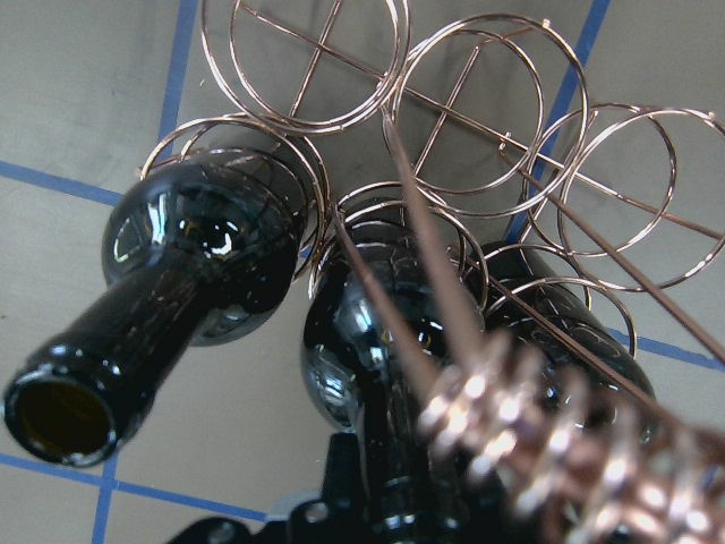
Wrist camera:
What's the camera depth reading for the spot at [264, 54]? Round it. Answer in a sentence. Looking through the camera, the spot at [264, 54] is about 32 centimetres away.
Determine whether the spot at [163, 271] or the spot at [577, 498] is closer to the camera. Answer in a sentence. Of the spot at [163, 271] and the spot at [577, 498], the lower depth value goes to the spot at [577, 498].
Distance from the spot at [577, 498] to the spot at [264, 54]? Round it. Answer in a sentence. The straight-line distance between the spot at [264, 54] and the spot at [577, 498] is 30 centimetres.
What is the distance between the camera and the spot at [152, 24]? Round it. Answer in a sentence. From the lens, the spot at [152, 24] is about 32 centimetres away.
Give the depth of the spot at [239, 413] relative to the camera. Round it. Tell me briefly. The spot at [239, 413] sits 41 centimetres from the camera.
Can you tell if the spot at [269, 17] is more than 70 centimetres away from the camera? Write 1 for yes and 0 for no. 0
